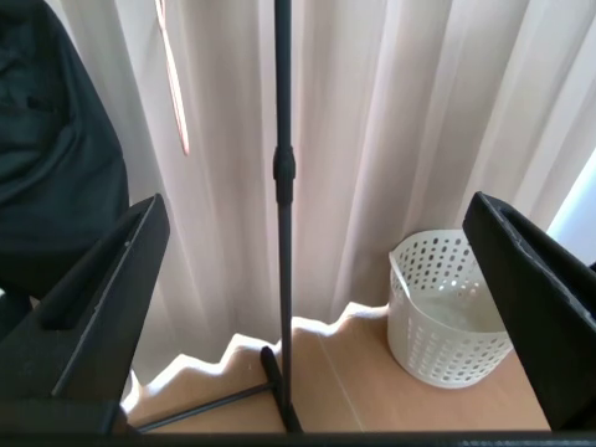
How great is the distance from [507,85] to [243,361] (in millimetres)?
1006

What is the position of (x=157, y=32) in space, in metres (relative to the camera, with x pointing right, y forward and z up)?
(-0.208, 0.594, 0.282)

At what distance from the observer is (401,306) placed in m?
1.041

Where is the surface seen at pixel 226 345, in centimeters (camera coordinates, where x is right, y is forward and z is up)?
(-21.1, 119.8, -36.0)

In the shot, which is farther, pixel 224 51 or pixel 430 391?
pixel 430 391

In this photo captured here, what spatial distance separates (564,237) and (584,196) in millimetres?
157

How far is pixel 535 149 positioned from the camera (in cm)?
108.0

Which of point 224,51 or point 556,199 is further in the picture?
point 556,199

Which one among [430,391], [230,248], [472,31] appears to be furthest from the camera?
[430,391]

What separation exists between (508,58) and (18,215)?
3.049 feet

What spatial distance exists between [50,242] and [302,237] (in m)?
0.644

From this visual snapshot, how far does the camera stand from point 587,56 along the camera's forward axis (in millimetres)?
925

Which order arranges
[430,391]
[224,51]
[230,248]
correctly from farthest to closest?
[430,391], [230,248], [224,51]

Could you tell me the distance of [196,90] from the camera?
697 mm

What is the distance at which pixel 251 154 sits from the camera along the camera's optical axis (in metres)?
0.786

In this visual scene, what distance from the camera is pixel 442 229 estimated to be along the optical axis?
47.72 inches

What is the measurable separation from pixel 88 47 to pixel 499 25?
737 mm

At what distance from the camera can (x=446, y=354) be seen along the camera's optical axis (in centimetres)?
103.5

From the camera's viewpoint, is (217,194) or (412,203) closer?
(217,194)

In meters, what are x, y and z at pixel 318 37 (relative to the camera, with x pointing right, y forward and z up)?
(0.036, 0.732, 0.334)

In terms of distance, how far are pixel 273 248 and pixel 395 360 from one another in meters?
0.578

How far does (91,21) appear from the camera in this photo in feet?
1.804

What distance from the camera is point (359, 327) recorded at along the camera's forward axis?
1335 mm
